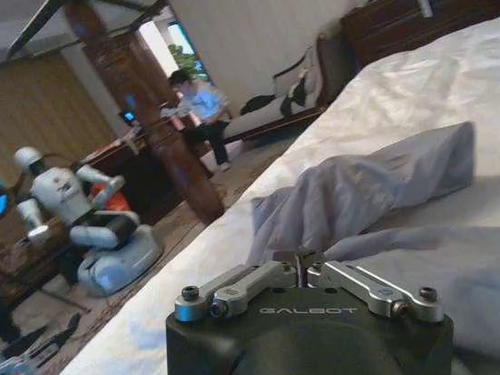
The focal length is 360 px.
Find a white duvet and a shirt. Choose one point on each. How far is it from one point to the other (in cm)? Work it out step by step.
White duvet: at (499, 74), depth ≈ 82.9 cm
Shirt: at (205, 103), depth ≈ 397.0 cm
Gap across the image ≈ 144.8 cm
Depth gap = 397.0 − 82.9 = 314.1 cm
Straight-line distance = √(gap across the image² + depth gap²) = √(144.8² + 314.1²) = 345.9 cm
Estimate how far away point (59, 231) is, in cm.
255.0
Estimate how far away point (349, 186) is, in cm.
49.7
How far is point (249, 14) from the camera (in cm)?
399.8
